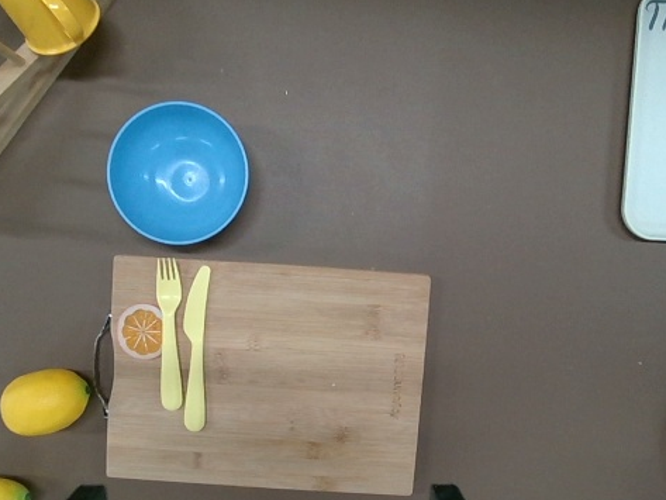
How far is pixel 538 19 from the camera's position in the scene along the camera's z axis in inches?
23.47

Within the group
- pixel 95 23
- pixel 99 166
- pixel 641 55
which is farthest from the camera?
pixel 641 55

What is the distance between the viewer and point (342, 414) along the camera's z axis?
1.856ft

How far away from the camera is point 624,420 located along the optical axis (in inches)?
23.48

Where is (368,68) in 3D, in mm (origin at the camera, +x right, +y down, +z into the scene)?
(36, -188, 584)

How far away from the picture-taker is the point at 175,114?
0.532 metres

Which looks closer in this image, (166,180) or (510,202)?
(166,180)

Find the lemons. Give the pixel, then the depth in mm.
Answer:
(45, 402), 506 mm

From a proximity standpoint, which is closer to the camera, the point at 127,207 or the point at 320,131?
the point at 127,207

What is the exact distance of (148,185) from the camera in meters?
0.546

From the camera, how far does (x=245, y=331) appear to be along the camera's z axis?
560 mm

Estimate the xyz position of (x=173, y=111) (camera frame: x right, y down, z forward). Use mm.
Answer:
(-154, -132, 528)

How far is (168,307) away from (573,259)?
0.431 m

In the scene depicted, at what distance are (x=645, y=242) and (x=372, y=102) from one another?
32.9 centimetres

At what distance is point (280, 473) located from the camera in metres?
0.561

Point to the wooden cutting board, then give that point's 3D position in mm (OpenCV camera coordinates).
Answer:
[300,385], at (-34, 142, 563)

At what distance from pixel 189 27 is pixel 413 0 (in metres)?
0.233

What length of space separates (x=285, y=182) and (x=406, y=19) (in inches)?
8.28

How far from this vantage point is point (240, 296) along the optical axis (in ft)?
1.837
